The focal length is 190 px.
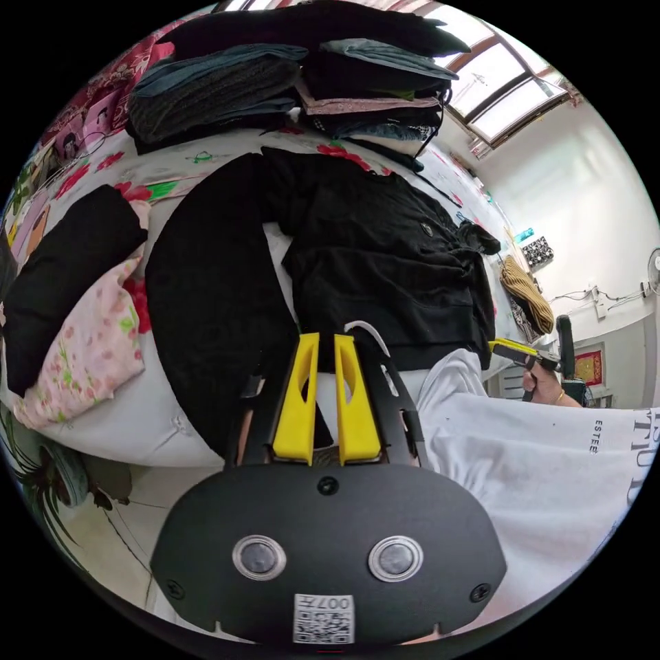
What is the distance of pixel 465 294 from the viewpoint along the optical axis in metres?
0.33

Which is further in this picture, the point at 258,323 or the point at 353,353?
the point at 258,323

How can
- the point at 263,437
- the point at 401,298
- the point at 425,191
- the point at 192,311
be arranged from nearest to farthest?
the point at 263,437
the point at 192,311
the point at 401,298
the point at 425,191

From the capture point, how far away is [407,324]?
25.0 cm

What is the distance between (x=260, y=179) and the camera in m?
0.22

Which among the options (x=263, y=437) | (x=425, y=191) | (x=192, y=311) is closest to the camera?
(x=263, y=437)

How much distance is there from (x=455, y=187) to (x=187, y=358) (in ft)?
3.90

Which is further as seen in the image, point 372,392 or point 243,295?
point 243,295

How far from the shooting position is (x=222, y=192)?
192 mm

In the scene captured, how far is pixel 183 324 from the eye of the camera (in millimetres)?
150

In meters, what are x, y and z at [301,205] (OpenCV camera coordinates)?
(-0.041, -0.175, 0.226)

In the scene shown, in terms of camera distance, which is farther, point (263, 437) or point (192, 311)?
point (192, 311)

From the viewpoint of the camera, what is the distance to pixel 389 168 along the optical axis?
41.5 centimetres

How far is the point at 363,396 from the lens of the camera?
0.263 feet

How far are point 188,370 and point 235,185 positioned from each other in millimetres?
245

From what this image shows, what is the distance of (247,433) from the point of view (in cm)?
6.3

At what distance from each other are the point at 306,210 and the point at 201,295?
0.17 meters

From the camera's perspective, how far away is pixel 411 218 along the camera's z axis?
13.40 inches

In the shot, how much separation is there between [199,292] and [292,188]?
20.4 cm

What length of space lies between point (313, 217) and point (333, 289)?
0.10 meters

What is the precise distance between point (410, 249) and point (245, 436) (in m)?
0.33

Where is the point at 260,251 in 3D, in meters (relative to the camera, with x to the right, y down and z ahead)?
(-0.082, -0.096, 0.202)

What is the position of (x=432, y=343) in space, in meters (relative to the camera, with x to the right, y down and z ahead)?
(0.149, 0.012, 0.264)
